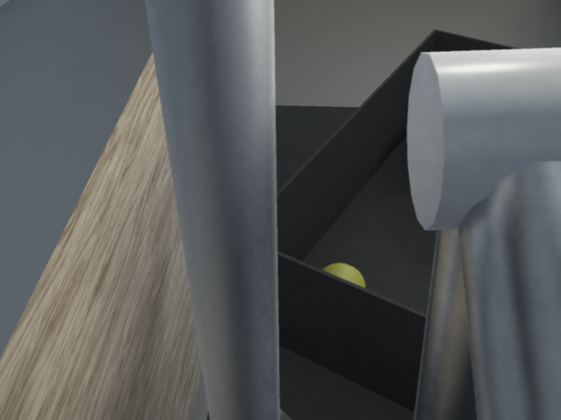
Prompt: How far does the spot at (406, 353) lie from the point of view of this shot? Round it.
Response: 71 centimetres

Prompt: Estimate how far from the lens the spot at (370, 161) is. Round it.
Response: 106 centimetres

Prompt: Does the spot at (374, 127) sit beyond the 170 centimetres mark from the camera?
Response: no

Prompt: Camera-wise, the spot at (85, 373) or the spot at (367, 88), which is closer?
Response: the spot at (85, 373)

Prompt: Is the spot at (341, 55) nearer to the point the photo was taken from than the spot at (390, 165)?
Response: no

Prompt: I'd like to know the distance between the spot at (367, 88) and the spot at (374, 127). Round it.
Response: 161 centimetres

